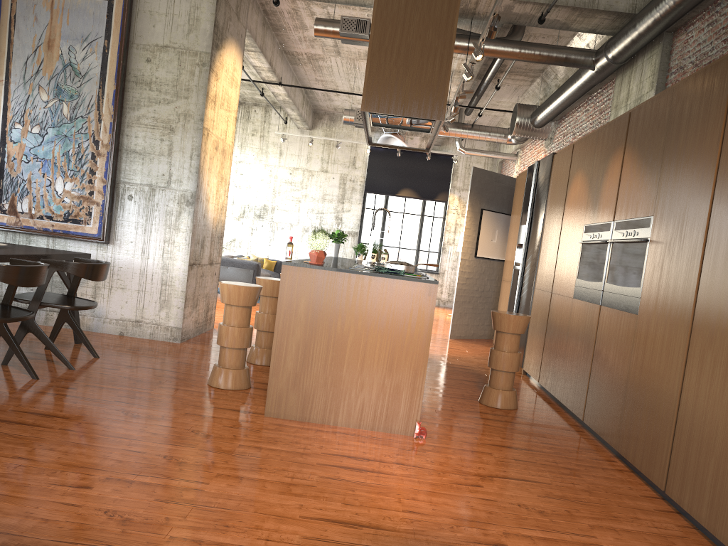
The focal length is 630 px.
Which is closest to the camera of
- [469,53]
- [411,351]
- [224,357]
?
[411,351]

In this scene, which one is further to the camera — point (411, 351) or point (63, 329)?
point (63, 329)

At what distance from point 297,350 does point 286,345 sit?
0.33 feet

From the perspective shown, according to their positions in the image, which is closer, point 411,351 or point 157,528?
point 157,528

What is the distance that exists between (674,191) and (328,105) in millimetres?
14166

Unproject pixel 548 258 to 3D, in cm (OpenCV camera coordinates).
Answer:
(235, -45, 804)

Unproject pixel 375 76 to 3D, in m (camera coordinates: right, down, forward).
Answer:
(0.09, -1.70, 4.93)

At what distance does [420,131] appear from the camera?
18.0 ft

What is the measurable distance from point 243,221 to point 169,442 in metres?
15.1

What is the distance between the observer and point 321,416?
507 centimetres

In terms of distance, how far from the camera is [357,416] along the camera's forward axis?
199 inches

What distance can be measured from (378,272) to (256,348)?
2.45m

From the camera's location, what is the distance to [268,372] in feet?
22.0

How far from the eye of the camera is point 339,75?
47.1 ft

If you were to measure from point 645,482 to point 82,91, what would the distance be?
23.7 ft

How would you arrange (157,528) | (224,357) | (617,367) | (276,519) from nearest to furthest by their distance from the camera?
1. (157,528)
2. (276,519)
3. (617,367)
4. (224,357)

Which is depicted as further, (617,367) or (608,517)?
(617,367)

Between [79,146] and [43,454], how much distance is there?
4.94m

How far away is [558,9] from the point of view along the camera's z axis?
7.79 meters

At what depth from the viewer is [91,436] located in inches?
163

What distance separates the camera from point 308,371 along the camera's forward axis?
5044 millimetres

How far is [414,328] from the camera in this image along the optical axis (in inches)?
196

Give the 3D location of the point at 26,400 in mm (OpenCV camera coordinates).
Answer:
(-2521, 802, 4710)
